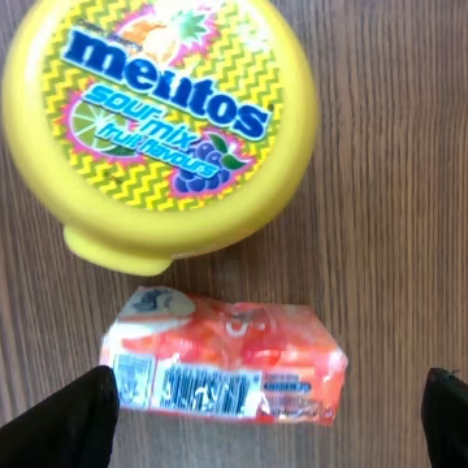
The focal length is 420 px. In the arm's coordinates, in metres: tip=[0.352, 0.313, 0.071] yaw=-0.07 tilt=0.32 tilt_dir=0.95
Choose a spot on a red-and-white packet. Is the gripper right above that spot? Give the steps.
Red-and-white packet: at (241, 363)
Spot straight below the gripper: (237, 284)
Offset right in the image ≈ -0.003 m
Offset up in the image ≈ -0.008 m
Image right, in the arm's axes = (cos(yaw), sin(yaw)) = (cos(-0.07), sin(-0.07)) = (0.998, -0.070)
Image up, in the arm's axes = (-sin(yaw), cos(yaw)) = (0.070, 0.998)
Move = offset right * image right + offset up * image up = -0.003 * (0.998, -0.070) + (-0.008) * (0.070, 0.998) = (-0.004, -0.008) m
Target = tip + move = (0.352, 0.313) + (-0.004, -0.008) = (0.348, 0.305) m
Distance to move = sqrt((-0.004)^2 + (-0.008)^2) = 0.009 m
Lined up (within 0.02 m)? 0.009 < 0.02, so yes
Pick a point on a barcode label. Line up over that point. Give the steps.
Barcode label: at (200, 390)
Spot straight below the gripper: (237, 284)
Offset right in the image ≈ -0.016 m
Offset up in the image ≈ -0.014 m
Image right, in the arm's axes = (cos(yaw), sin(yaw)) = (cos(-0.07), sin(-0.07)) = (0.998, -0.070)
Image up, in the arm's axes = (-sin(yaw), cos(yaw)) = (0.070, 0.998)
Move = offset right * image right + offset up * image up = -0.016 * (0.998, -0.070) + (-0.014) * (0.070, 0.998) = (-0.017, -0.013) m
Target = tip + move = (0.352, 0.313) + (-0.017, -0.013) = (0.335, 0.300) m
Distance to move = sqrt((-0.017)^2 + (-0.013)^2) = 0.021 m
Lined up before moving (within 0.02 m)? 0.021 >= 0.02, so no
